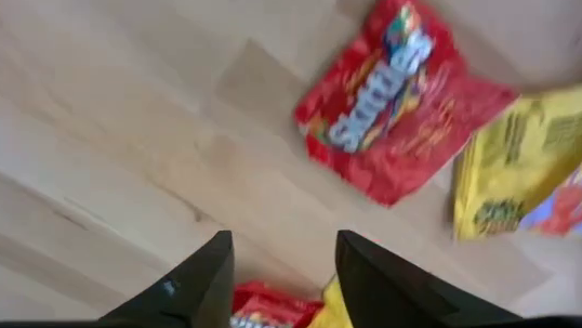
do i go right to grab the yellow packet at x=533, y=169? Yes.
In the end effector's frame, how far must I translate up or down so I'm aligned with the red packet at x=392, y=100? It's 3.9 centimeters up.
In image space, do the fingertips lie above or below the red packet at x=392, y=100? In the frame, the fingertips are below the red packet at x=392, y=100.
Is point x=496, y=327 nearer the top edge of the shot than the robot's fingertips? No.
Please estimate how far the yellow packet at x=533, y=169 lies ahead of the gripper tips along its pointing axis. It's 5.4 centimeters.
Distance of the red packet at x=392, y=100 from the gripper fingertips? It measures 8.2 centimeters.
